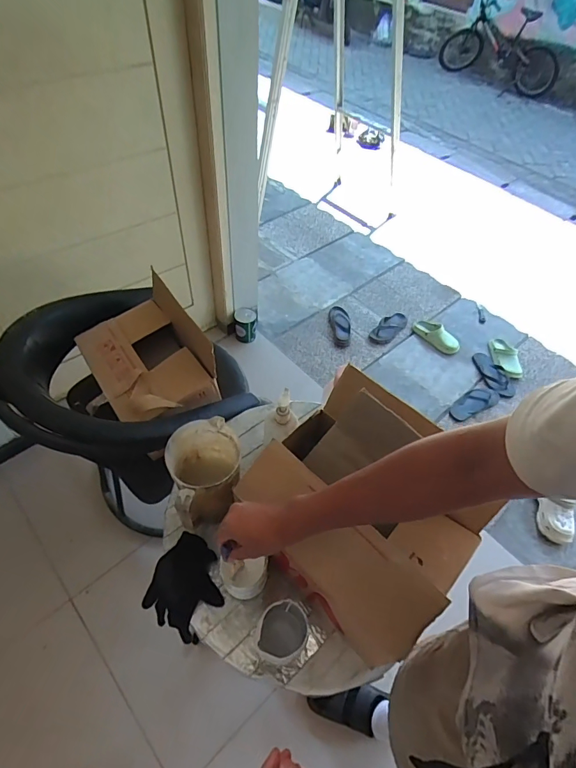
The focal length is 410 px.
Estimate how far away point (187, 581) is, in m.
0.770
